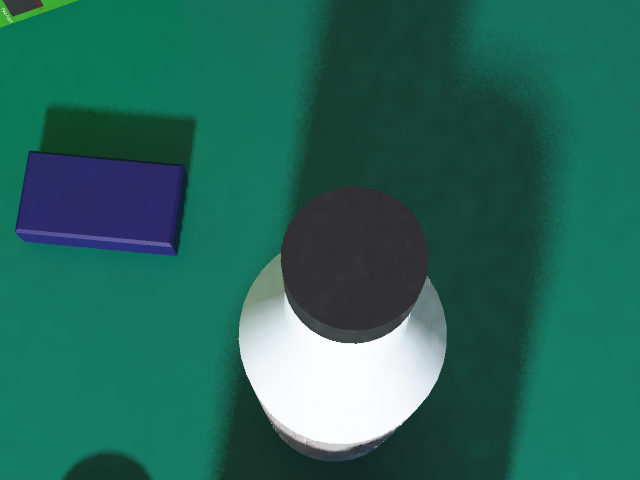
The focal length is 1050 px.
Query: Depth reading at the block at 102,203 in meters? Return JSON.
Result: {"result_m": 0.437}
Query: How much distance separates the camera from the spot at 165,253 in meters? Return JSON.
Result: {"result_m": 0.446}
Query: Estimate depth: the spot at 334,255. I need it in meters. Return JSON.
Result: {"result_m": 0.212}
